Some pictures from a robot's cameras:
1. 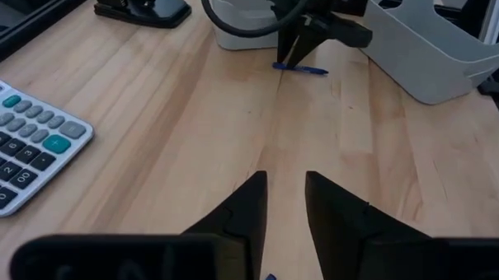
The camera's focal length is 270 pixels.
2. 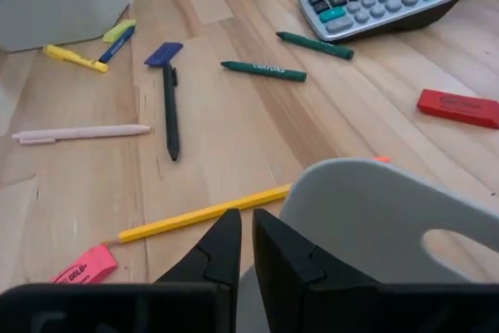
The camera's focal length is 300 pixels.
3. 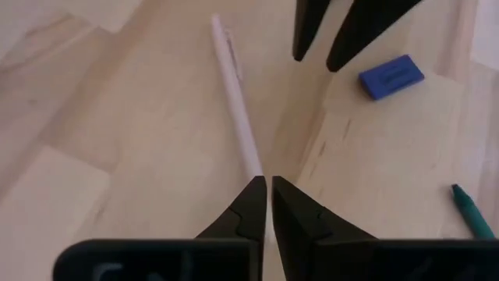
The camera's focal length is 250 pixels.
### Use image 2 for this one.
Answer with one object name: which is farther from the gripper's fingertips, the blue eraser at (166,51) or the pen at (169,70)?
The blue eraser.

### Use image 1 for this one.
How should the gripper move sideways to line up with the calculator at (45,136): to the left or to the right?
Left.

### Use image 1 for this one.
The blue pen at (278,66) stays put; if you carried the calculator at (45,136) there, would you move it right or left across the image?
Right.

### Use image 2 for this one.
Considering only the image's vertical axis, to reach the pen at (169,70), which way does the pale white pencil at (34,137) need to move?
Up.

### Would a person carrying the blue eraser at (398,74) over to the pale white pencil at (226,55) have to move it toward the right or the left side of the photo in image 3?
Left.

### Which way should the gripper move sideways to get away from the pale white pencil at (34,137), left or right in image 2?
Right.

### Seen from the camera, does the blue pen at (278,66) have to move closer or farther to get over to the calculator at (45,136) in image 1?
Closer.

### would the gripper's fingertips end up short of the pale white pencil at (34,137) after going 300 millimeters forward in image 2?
No.

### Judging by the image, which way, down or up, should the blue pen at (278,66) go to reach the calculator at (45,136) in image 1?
Down.

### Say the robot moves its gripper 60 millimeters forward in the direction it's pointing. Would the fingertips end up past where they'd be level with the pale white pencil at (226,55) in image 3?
No.

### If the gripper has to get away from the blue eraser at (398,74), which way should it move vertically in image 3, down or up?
Down.

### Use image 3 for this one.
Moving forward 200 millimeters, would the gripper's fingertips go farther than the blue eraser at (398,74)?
Yes.

